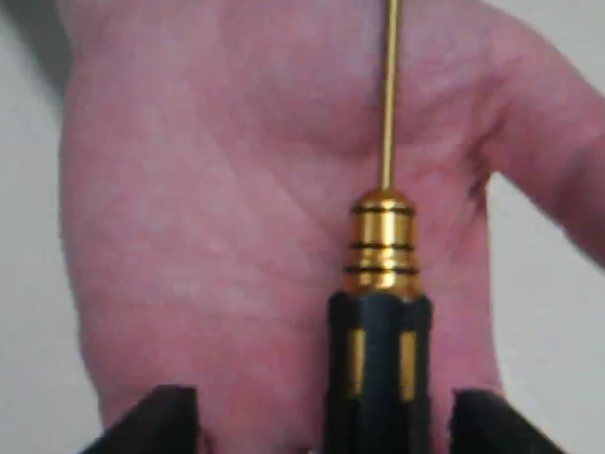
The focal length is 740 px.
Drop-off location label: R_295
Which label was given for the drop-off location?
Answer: The drop-off location label is R_295.
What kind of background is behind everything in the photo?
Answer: A plain, pale grey surface
Quick one: gripper-relative move to the screwdriver seen at column 380, row 248, all three components?
Answer: 0.009 m right, 0.031 m up and 0.007 m forward
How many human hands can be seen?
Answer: There is one human hand in view.
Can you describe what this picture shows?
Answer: A close, blurry view shows an open hand with a black and gold tool, which looks like a screwdriver, lying along its palm, and dark gripper tips at the bottom edge.
